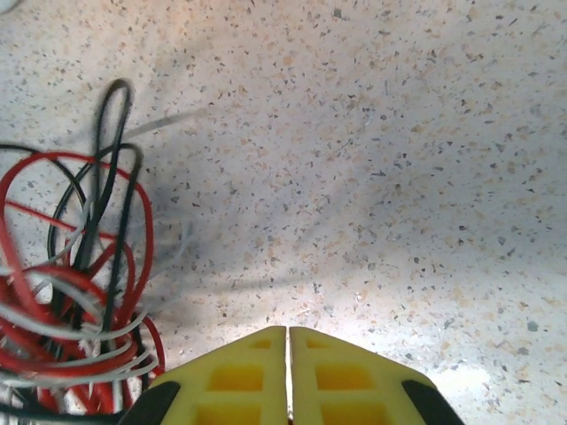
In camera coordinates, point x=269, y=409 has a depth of 2.2 in.
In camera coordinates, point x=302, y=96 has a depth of 5.8 in.
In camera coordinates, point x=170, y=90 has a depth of 6.6 in.
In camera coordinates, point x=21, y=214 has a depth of 7.9 in.
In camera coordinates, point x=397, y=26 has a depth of 5.3 in.
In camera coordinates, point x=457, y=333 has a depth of 5.3 in.
